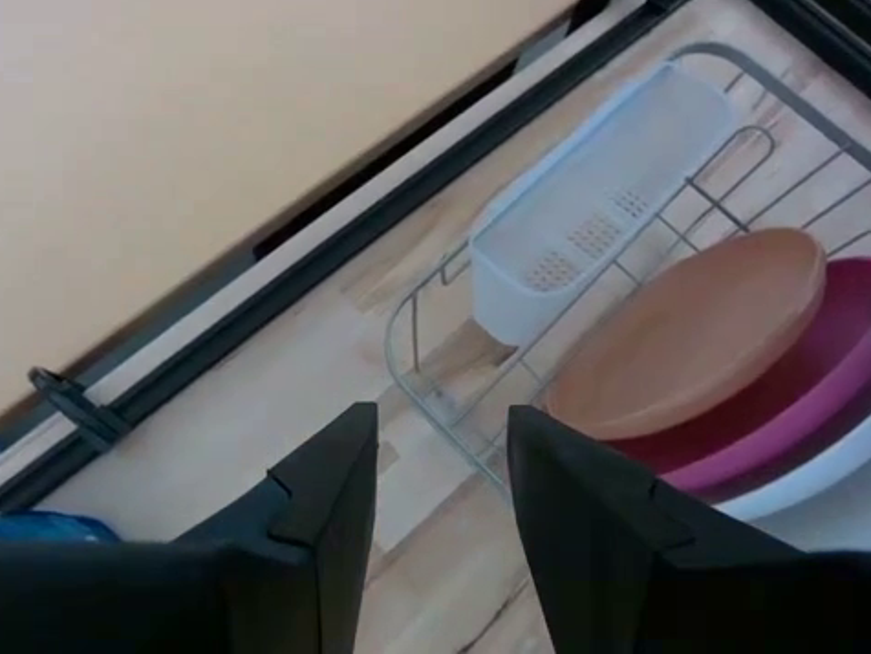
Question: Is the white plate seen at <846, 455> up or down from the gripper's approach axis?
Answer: Down

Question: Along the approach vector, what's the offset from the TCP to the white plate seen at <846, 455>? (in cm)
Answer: 13.6 cm

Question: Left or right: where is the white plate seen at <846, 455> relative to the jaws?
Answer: Right

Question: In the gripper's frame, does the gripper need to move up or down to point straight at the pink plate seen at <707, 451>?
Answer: Down

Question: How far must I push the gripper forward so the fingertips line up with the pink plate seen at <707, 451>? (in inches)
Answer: 6.6 in

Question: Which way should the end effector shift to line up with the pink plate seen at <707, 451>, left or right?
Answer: Right

